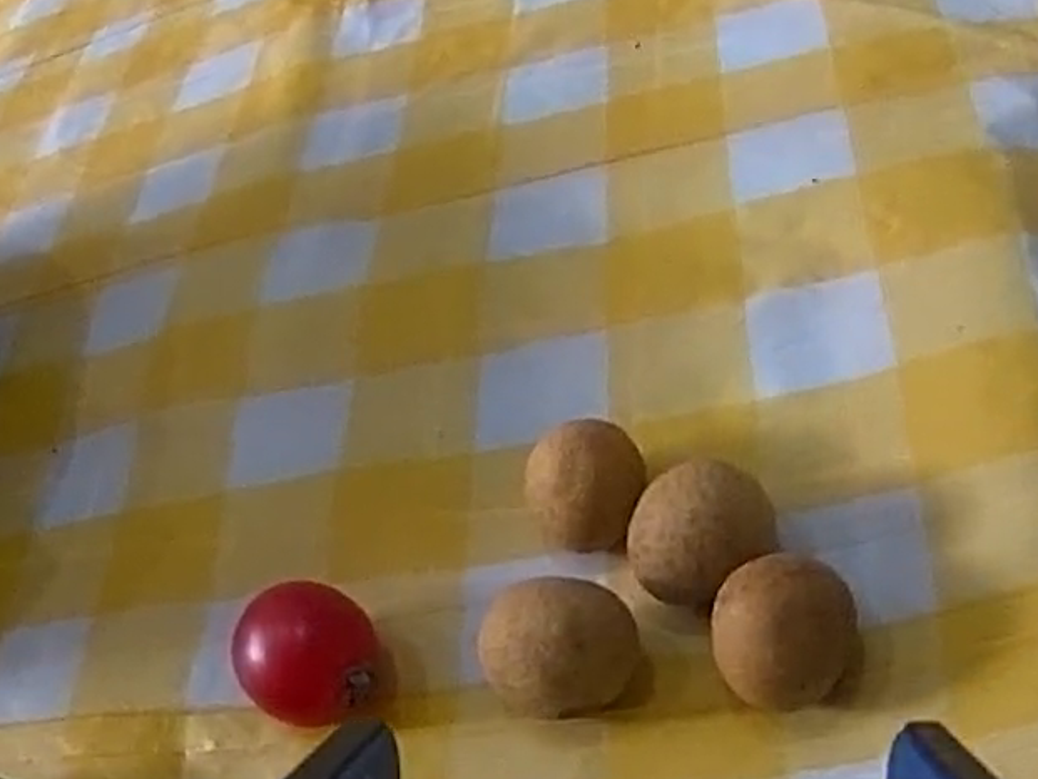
To fit around the small brown round fruit at pixel 781,617, the fingers should spread 2.5 centimetres.
